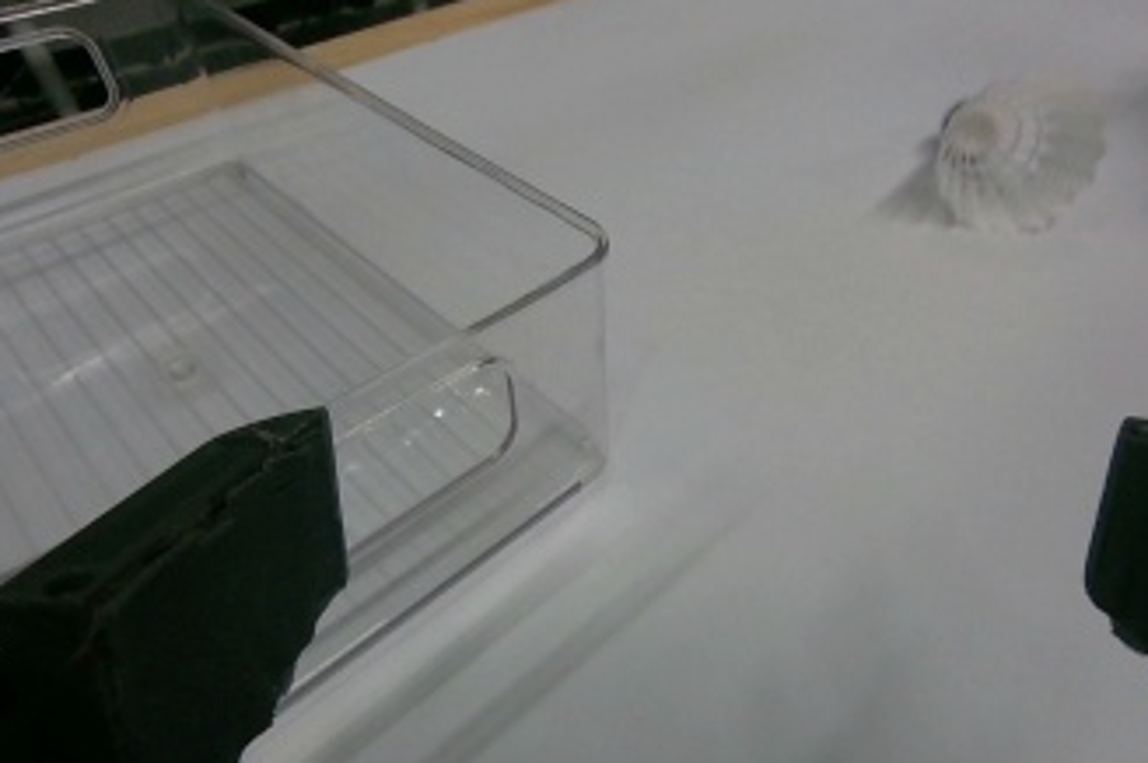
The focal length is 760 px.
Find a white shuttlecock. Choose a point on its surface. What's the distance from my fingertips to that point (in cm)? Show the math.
Where the fingertips would meet: pixel (709, 464), depth ≈ 11.4 cm
White shuttlecock: pixel (1023, 134), depth ≈ 31.9 cm
Forward = object depth - fingertip depth = 31.9 - 11.4 = 20.5 cm
Right of the fingertips ≈ 15.1 cm
Down from the fingertips ≈ -12.5 cm
Straight-line distance = √(forward² + right² + down²) = √(20.5² + 15.1² + (-12.5)²) = 28.4 cm
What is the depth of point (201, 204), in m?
0.320
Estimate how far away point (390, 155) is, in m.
0.231
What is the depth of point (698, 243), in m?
0.306
